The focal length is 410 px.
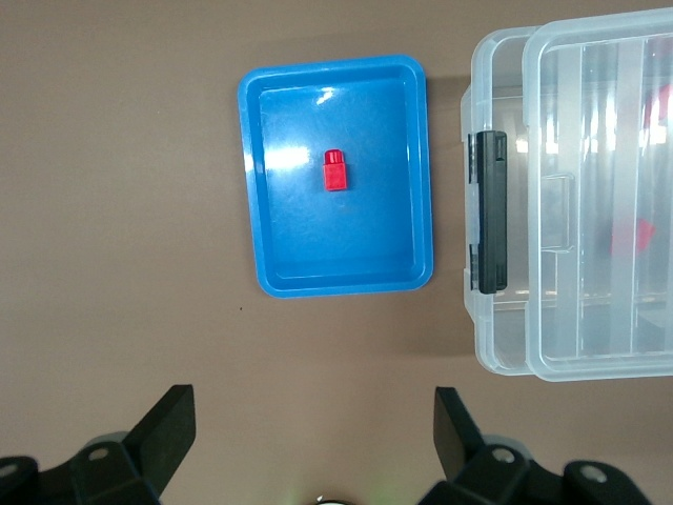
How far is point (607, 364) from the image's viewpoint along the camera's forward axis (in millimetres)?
472

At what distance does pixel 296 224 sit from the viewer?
0.628 meters

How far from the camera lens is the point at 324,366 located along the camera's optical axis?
0.668 metres

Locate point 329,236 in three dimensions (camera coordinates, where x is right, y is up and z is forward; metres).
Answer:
(-0.016, 0.032, 0.630)

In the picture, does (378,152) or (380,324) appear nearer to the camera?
(378,152)

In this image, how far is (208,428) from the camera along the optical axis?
0.696m

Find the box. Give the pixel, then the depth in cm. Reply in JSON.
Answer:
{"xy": [494, 337], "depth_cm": 49.4}

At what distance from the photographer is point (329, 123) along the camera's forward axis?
0.601 meters

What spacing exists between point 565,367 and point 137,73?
702 millimetres

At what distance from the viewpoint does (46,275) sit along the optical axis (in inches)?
25.91

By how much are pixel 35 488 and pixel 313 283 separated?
534mm

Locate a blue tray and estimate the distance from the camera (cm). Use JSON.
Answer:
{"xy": [258, 178], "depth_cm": 60.3}

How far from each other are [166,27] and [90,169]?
242mm

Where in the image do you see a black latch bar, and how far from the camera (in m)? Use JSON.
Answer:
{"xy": [489, 210], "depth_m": 0.444}

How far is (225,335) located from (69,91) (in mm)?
440

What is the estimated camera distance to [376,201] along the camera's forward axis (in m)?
0.618

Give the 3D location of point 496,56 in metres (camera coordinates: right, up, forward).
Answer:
(0.172, 0.220, 0.443)

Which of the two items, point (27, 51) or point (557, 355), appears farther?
point (27, 51)

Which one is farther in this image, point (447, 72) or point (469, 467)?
point (447, 72)

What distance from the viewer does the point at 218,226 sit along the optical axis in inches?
25.00
